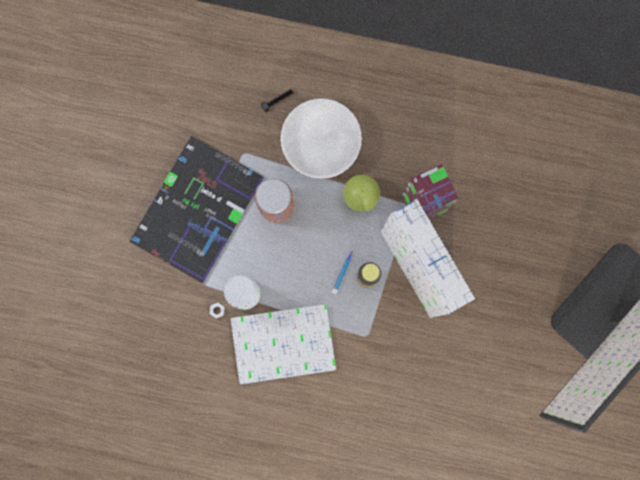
Which is farther away in this picture, the box seen at x=425, y=260 or the book seen at x=283, y=344?
A: the box
B: the book
B
For this image, determine the depth of the jar seen at x=242, y=292.
A: 2.03 meters
B: 4.25 meters
A
Could you estimate how far the bottle seen at x=369, y=274 is from the camera?
A: 0.98 meters
B: 2.01 meters
B
What's the depth to the surface at x=187, y=387?
A: 1.08 meters
B: 4.22 meters
C: 2.13 meters
C
